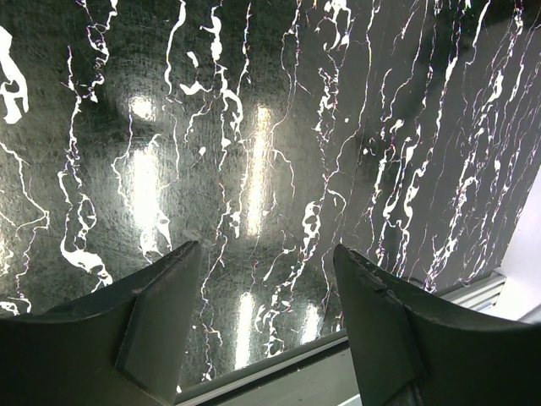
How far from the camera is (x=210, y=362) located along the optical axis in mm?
354

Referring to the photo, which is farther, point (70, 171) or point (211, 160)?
point (211, 160)

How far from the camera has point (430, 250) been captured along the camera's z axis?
20.65 inches

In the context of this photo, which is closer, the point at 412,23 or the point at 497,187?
the point at 412,23

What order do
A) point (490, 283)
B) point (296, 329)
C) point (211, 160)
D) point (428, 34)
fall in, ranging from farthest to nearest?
point (490, 283) > point (296, 329) > point (428, 34) > point (211, 160)

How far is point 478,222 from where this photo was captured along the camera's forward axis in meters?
0.582

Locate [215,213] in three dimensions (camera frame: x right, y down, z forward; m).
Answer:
(-0.050, 0.007, 0.293)

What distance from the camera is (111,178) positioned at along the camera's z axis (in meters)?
0.237

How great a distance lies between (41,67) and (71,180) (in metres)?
0.071

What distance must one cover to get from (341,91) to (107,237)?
0.244m

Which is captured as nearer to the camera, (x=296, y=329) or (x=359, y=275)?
(x=359, y=275)

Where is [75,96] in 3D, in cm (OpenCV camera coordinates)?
(-12.5, -7.0, 20.8)

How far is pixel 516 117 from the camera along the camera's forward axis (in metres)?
0.521

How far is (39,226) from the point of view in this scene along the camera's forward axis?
223 millimetres

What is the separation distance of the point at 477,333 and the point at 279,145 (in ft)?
0.879

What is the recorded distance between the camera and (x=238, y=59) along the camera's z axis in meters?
0.255

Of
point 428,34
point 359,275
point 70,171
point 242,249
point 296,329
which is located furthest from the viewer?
point 296,329

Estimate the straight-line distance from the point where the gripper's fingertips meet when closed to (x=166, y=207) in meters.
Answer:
0.145

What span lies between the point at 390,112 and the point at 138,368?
0.360 metres

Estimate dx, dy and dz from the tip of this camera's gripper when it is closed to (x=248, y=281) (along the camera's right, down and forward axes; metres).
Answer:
(-0.023, 0.058, 0.192)

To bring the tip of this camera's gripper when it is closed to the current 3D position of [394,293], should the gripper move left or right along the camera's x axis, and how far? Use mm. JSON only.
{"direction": "right", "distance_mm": 34}

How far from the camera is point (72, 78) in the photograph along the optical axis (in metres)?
0.204

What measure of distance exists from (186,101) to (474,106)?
0.403 metres

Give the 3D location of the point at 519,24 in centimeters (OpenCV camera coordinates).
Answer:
(33.1, -24.3, 43.7)

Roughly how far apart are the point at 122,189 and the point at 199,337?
17.5 centimetres

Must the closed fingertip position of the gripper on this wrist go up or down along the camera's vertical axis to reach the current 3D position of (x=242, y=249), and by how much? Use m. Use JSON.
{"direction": "down", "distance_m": 0.023}

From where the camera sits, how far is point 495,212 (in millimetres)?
607
